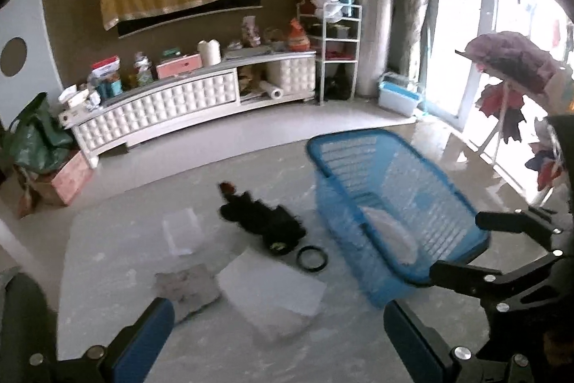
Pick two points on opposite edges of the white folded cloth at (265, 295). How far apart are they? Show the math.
Real size ≈ 9.2 cm
Edges: (244, 319), (293, 267)
Apparent size = √((293 - 244)² + (319 - 267)²) = 71 px
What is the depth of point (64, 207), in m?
1.081
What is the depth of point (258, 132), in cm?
139.9
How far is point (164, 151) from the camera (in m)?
1.327
